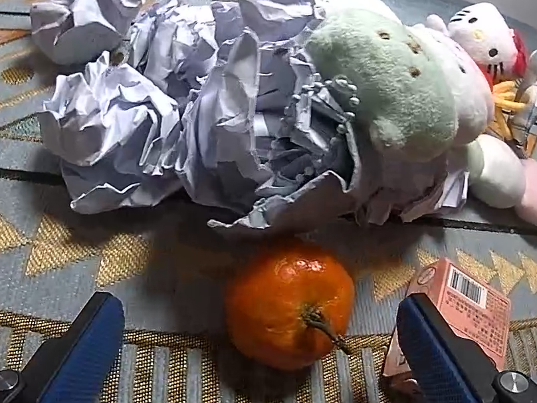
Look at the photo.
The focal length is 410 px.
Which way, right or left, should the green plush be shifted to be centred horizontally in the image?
left
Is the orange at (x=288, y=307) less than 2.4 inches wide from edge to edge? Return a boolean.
true
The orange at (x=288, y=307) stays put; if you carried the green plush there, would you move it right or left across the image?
left
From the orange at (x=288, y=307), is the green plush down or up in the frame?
up
